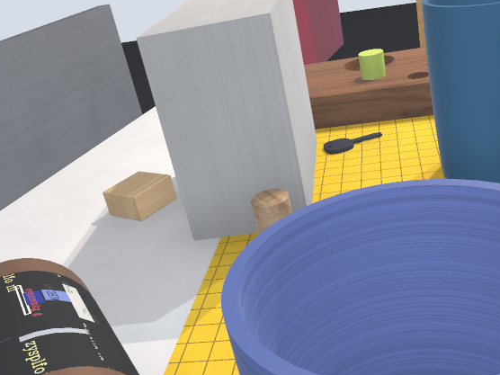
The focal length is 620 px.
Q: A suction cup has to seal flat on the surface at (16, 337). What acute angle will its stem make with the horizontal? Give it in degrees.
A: 89
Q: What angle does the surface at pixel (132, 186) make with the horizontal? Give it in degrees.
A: 0
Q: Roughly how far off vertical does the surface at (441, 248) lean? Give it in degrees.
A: 1
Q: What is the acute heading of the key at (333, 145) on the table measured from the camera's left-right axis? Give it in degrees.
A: 13
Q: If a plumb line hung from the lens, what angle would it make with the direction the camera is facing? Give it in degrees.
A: 67
